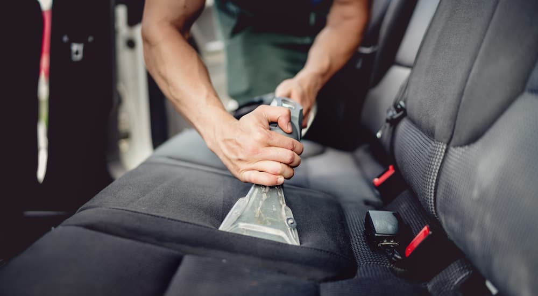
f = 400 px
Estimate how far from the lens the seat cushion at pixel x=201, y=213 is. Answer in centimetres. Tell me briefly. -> 64.5 cm.
